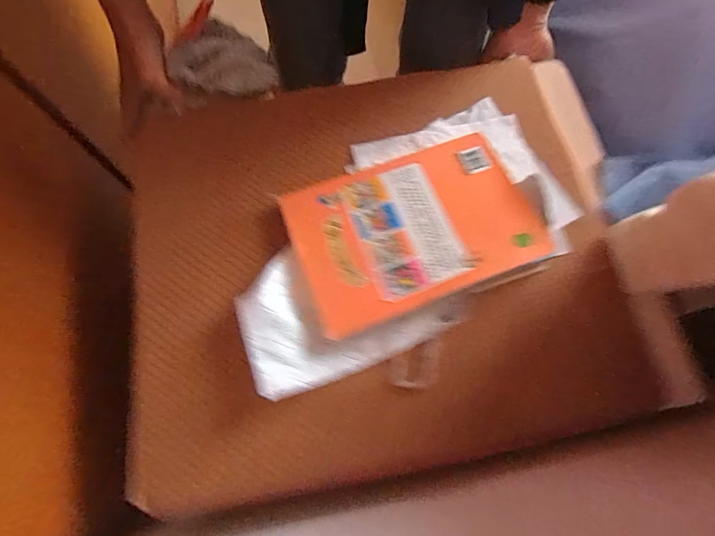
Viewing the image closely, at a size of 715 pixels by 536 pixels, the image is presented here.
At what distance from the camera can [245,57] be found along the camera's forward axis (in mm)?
419

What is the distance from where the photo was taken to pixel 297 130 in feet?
1.370

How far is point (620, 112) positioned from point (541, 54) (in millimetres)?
115

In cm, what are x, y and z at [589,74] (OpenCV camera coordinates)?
(29.2, -24.4, 49.7)

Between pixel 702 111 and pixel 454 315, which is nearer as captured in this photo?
pixel 454 315

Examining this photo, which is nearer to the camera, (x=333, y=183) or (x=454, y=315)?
(x=454, y=315)

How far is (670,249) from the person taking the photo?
0.310 m

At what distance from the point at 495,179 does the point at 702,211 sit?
0.507 feet

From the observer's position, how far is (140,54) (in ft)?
1.290

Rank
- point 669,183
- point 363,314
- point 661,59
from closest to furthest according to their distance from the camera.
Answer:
1. point 363,314
2. point 669,183
3. point 661,59

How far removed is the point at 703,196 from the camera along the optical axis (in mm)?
293

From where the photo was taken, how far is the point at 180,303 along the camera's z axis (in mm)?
346

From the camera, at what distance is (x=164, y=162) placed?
1.295 ft

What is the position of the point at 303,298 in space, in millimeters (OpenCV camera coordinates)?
(-46, 26, 337)

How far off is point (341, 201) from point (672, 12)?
422mm

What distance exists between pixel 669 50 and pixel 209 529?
0.634 metres

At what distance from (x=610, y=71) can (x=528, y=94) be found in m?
0.127

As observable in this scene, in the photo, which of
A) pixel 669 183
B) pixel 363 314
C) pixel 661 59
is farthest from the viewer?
pixel 661 59

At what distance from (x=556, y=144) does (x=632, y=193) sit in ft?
0.293

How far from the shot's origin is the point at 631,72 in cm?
45.7

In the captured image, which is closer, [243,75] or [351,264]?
[351,264]

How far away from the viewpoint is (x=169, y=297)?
1.136 ft

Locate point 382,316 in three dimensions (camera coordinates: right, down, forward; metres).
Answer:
(0.021, 0.041, 0.332)
